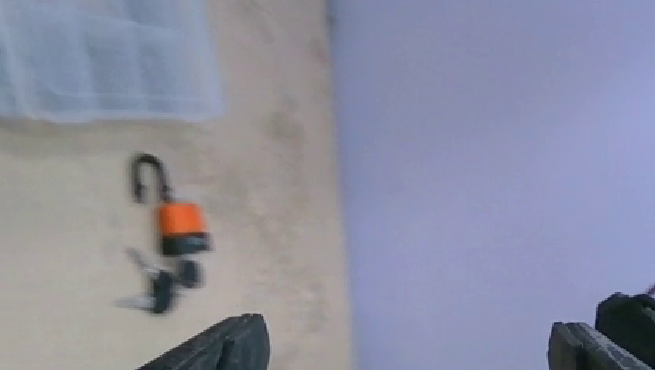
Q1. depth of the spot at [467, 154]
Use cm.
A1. Maybe 88.7cm.

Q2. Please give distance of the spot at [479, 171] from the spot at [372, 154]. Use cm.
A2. I get 16.7cm.

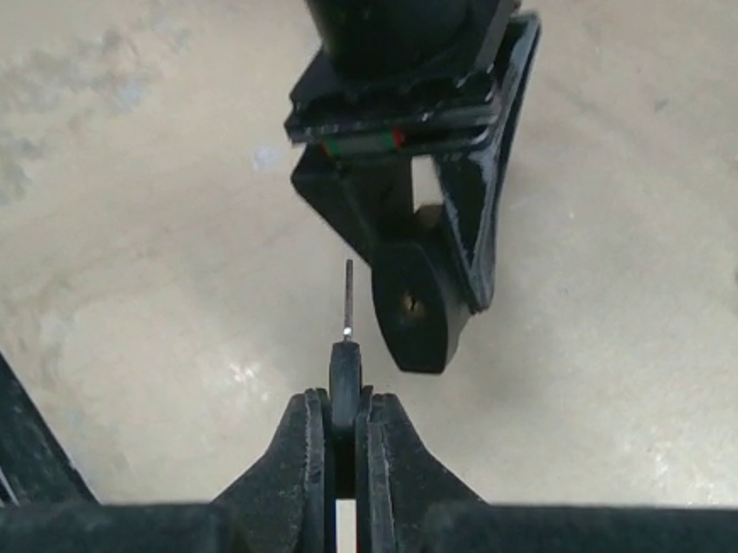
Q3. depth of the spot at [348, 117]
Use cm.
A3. Maybe 26.0cm.

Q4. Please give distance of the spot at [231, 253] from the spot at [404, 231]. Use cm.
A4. I get 15.0cm.

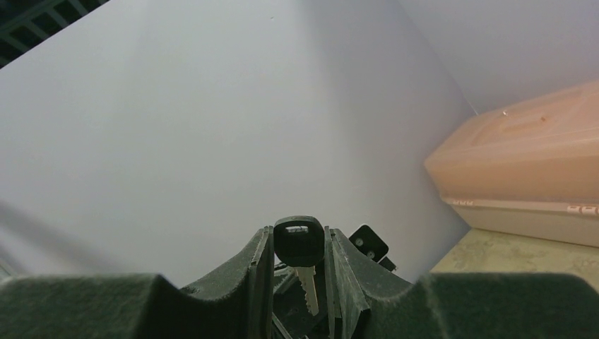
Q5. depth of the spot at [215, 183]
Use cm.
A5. Maybe 66.4cm.

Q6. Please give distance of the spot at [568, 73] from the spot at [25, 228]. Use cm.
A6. I get 106.0cm.

